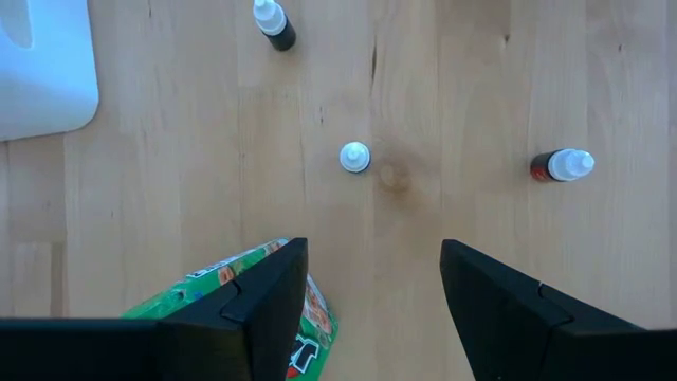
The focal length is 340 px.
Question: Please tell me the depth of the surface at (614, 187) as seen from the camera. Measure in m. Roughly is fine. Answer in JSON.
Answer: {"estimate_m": 0.22}

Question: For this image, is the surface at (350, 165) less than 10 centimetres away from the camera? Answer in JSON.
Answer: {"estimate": false}

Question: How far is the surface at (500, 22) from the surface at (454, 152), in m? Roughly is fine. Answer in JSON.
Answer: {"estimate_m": 0.09}

